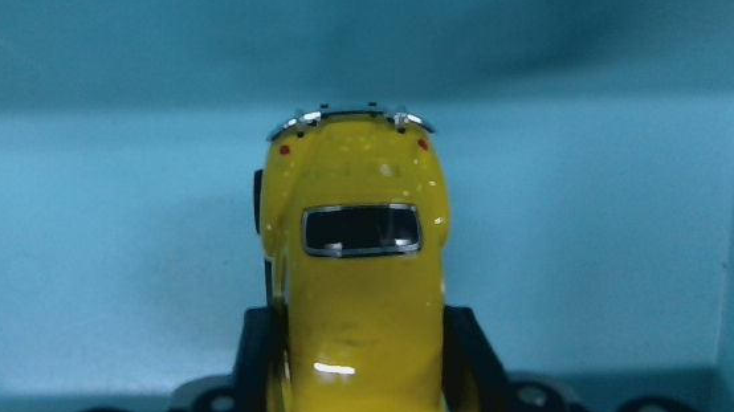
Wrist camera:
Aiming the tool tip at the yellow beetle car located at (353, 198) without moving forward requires 0.1 in to the left and 1.7 in up.
